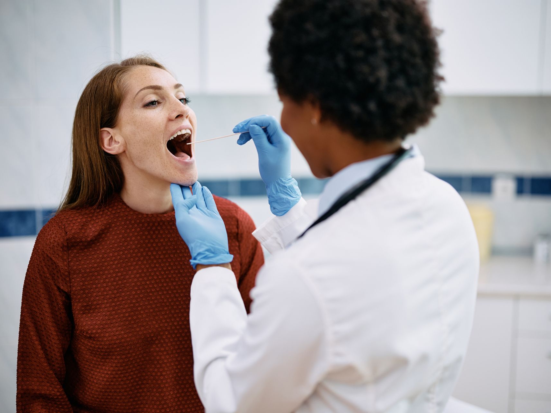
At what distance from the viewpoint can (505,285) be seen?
7.34 ft

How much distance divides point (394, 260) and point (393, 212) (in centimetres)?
8

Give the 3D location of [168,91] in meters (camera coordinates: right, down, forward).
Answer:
(-0.29, -0.32, 1.38)

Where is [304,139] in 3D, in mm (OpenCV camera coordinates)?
(49, -115, 867)

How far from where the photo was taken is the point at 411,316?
0.78m

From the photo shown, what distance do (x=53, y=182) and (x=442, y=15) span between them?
1875 millimetres

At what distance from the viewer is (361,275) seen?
0.75 meters

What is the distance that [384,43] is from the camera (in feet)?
2.47

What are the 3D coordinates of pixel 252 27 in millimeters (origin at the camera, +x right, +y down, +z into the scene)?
(-103, -806, 2259)

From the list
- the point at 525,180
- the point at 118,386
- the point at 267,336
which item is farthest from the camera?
the point at 525,180

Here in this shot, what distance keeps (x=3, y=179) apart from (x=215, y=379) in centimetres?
160

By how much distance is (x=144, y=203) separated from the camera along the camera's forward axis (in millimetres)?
1406

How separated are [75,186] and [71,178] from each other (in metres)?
0.03

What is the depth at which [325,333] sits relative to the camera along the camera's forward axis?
29.7 inches

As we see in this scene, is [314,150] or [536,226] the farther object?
[536,226]

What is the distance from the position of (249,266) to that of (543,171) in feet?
6.40

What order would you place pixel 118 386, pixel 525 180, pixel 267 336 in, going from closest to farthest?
pixel 267 336 → pixel 118 386 → pixel 525 180

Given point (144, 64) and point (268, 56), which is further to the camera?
point (144, 64)

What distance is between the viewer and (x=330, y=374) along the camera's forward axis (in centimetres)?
80

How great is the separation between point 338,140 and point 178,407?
868mm

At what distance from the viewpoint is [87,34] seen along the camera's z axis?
203cm

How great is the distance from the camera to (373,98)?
77 centimetres
